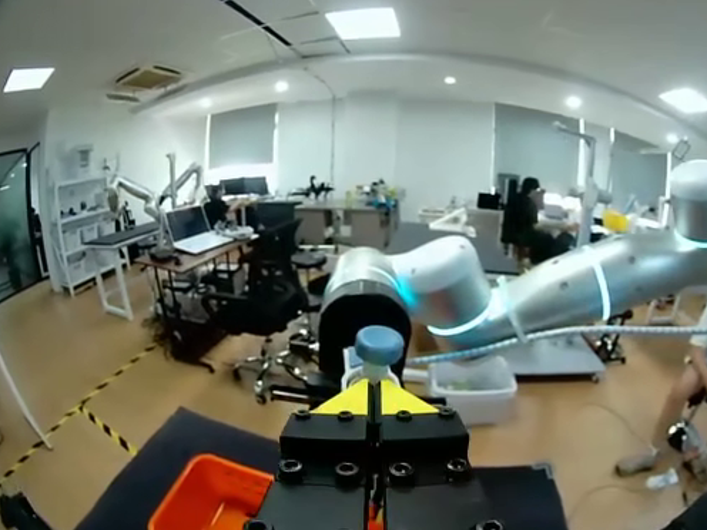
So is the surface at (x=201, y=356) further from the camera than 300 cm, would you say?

No

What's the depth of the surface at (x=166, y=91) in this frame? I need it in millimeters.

3283

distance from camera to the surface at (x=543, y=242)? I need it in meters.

3.523

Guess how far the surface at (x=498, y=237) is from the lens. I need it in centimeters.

403.1

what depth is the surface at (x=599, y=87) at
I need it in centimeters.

215.3

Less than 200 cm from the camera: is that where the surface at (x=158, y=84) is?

No

